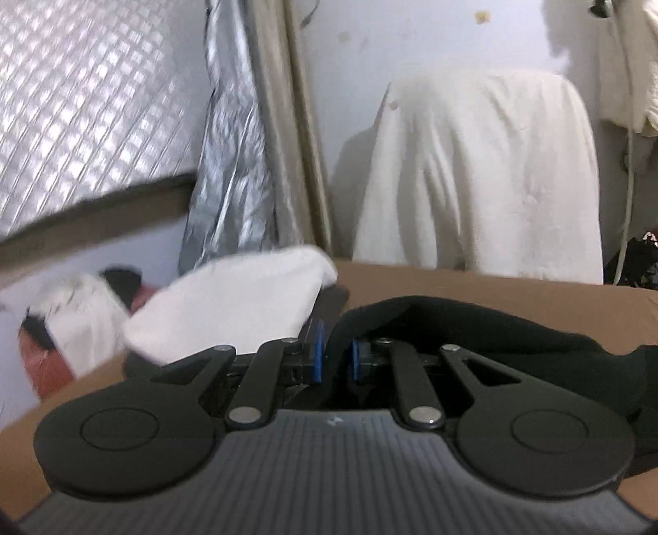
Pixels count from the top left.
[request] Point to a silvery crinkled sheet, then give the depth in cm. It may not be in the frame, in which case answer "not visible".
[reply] 230,173, 112.0 cm
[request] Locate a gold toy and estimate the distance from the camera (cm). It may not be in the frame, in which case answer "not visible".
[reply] not visible
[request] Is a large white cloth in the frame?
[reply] Yes.
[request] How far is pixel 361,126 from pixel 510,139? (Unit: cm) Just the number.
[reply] 65.2
